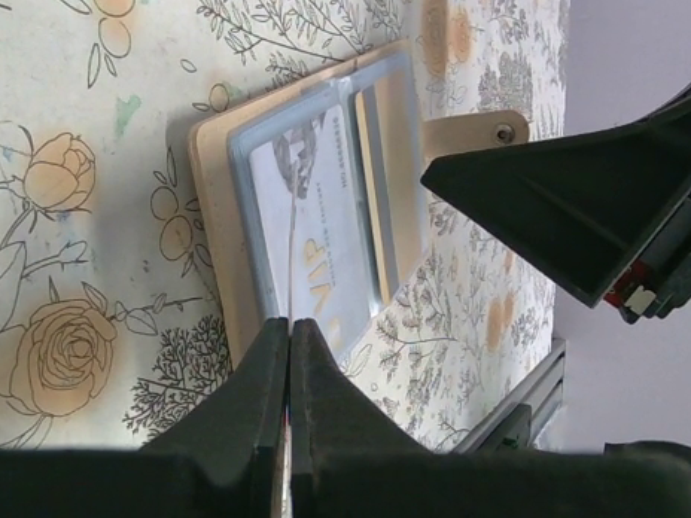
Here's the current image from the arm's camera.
the point at (574, 331) z-depth: 0.72 metres
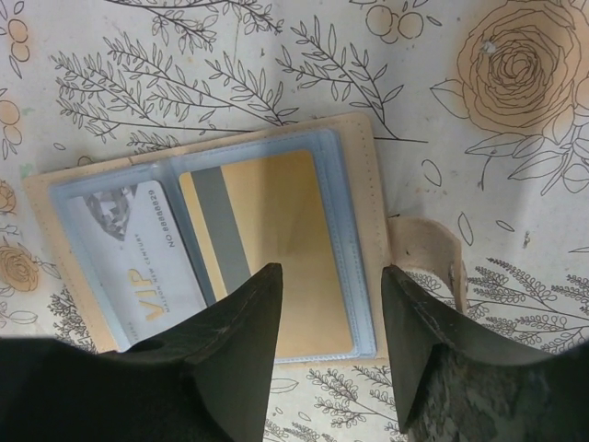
the point at (169, 18) z-depth: 0.15 metres
